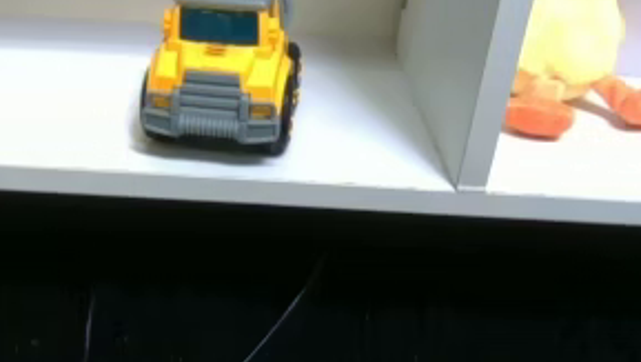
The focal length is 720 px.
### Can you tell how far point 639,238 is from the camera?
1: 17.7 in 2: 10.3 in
1

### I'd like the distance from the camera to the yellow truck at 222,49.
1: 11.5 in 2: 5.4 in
1

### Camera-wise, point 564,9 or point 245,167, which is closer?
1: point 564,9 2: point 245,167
2

